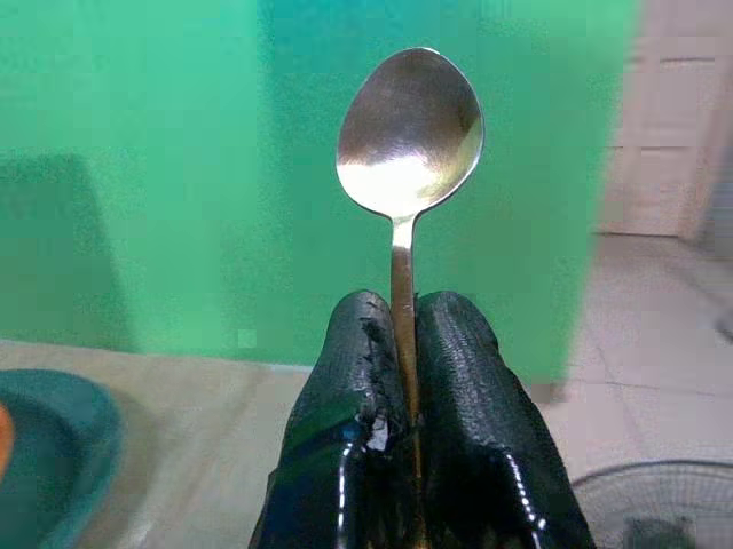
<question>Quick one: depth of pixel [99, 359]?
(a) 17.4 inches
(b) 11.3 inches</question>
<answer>(a)</answer>
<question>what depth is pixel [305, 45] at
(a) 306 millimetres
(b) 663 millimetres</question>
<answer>(a)</answer>
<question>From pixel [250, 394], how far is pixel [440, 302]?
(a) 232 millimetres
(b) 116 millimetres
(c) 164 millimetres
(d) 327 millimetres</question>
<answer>(d)</answer>
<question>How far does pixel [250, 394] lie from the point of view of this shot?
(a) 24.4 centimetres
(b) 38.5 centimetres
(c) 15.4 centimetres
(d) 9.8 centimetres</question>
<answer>(b)</answer>
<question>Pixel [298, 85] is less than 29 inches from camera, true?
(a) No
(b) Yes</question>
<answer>(b)</answer>
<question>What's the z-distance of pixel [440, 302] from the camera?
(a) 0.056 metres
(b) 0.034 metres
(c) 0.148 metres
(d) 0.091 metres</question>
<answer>(d)</answer>
